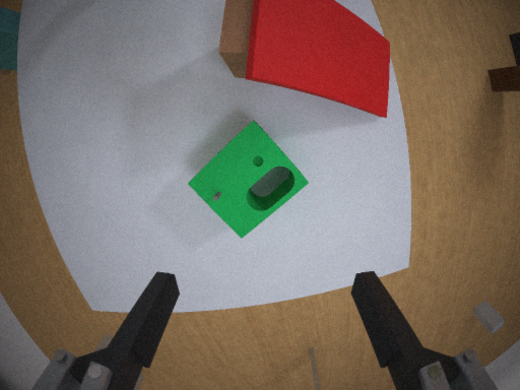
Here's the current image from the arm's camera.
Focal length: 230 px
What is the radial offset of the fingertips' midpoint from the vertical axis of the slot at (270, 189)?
0.004 meters.
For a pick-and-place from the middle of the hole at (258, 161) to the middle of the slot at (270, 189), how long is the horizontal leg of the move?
0.031 meters.
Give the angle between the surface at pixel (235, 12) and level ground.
0°.
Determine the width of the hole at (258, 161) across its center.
0.010 meters.
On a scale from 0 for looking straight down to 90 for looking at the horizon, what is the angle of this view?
16°.
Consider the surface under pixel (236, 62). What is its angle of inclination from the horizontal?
90°.
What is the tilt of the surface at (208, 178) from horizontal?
0°.
